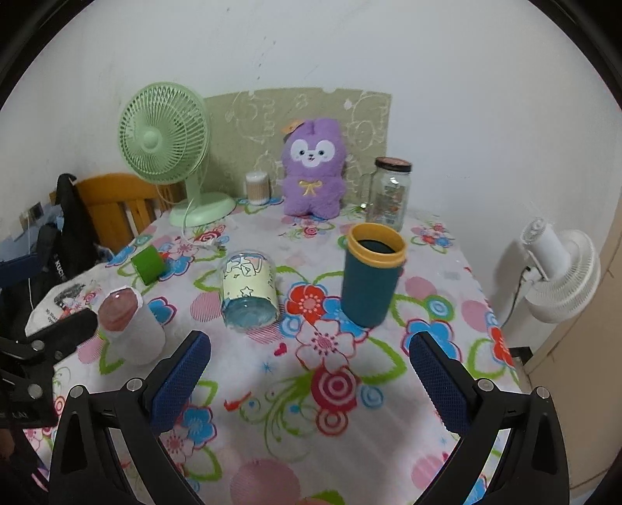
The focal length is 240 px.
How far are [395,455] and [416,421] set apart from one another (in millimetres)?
41

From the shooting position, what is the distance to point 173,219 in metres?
0.502

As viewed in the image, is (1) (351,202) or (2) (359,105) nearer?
(2) (359,105)

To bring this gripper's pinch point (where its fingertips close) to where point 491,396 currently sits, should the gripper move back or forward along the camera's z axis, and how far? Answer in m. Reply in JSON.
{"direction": "back", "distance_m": 0.076}

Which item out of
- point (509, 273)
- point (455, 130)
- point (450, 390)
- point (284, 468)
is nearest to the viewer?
point (450, 390)

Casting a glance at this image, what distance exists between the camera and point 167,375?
70 millimetres

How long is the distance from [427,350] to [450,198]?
59.3 cm

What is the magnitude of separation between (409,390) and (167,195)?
0.731m

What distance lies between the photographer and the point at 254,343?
0.859ft

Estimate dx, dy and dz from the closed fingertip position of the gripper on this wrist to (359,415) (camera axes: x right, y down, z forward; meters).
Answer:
(0.046, 0.107, 0.063)

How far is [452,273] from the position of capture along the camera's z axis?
36.6cm

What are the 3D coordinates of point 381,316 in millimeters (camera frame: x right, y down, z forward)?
(85, 61, 271)

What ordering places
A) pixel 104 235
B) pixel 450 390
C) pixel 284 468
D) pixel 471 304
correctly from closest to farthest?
1. pixel 450 390
2. pixel 284 468
3. pixel 471 304
4. pixel 104 235

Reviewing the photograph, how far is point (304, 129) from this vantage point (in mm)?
467

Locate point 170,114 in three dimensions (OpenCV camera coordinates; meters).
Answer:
(-0.255, -0.274, 0.318)

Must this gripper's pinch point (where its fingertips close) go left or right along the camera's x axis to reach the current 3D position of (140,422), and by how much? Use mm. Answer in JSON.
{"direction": "left", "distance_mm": 49}

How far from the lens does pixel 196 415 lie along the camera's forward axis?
0.183 metres

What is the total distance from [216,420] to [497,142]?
0.778m

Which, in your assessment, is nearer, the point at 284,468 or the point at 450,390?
the point at 450,390

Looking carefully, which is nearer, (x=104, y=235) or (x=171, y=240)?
(x=171, y=240)

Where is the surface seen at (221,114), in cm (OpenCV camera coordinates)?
(-22.5, -38.6, 49.3)

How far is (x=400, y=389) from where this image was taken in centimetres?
21.1

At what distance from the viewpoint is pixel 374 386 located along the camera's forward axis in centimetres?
21.7

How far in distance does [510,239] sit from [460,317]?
0.528 meters

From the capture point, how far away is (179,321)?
0.281m

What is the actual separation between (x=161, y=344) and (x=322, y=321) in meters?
0.203

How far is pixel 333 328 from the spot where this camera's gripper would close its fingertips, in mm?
159
